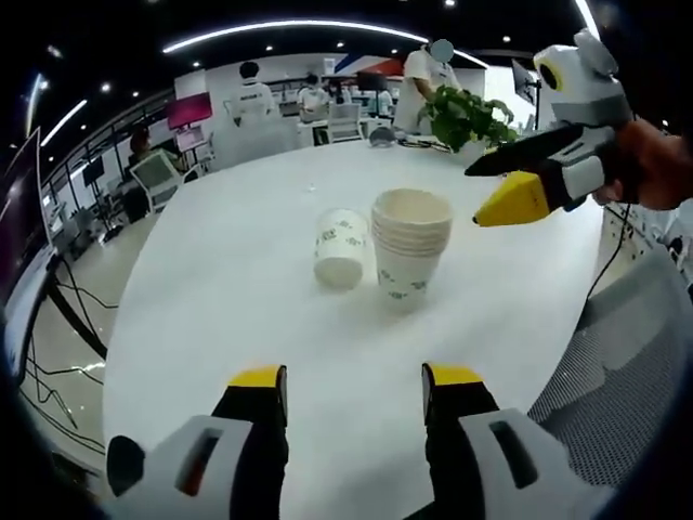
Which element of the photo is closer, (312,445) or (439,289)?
(312,445)

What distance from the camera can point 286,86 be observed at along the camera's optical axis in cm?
357.3

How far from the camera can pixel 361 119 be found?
9.405 feet

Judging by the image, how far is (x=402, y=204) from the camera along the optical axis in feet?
0.720

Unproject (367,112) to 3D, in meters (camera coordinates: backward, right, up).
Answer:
(-3.552, 0.283, 2.735)

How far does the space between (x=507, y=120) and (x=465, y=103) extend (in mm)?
164

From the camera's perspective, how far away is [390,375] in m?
0.188

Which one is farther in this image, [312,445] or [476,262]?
[476,262]

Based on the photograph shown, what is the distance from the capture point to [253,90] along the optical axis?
150.4cm

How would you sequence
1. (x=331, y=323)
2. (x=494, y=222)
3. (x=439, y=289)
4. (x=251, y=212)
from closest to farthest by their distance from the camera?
(x=494, y=222), (x=331, y=323), (x=439, y=289), (x=251, y=212)

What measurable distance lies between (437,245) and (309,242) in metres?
0.228

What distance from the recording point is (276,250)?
348mm

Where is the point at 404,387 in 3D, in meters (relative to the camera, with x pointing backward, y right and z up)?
(-0.177, 0.046, -0.110)

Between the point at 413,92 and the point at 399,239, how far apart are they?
158.3cm

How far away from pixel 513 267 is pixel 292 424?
35.0 centimetres

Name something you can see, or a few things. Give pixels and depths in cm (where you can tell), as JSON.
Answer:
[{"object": "single paper cup", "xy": [340, 248], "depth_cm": 25.1}, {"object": "green plant", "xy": [466, 113], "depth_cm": 58.7}, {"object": "white counter", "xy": [217, 314], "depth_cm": 24.9}, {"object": "grey mesh chair", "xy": [623, 358]}]

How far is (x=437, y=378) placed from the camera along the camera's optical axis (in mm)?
90

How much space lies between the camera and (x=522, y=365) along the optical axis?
17.0 cm
